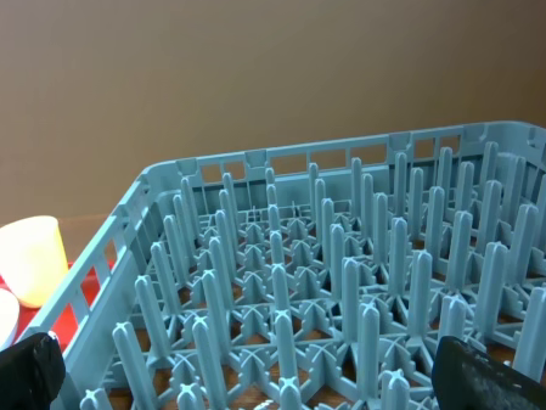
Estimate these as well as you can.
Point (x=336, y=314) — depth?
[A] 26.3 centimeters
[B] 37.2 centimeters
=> [B] 37.2 centimeters
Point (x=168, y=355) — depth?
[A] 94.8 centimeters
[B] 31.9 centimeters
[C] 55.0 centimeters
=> [B] 31.9 centimeters
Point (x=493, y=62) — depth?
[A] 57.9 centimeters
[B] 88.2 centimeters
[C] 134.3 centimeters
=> [A] 57.9 centimeters
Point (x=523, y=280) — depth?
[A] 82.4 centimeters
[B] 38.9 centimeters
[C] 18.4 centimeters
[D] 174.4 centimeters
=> [B] 38.9 centimeters
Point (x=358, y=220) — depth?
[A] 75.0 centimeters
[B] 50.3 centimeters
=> [B] 50.3 centimeters
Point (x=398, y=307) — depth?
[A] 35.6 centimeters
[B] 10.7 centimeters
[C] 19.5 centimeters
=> [A] 35.6 centimeters
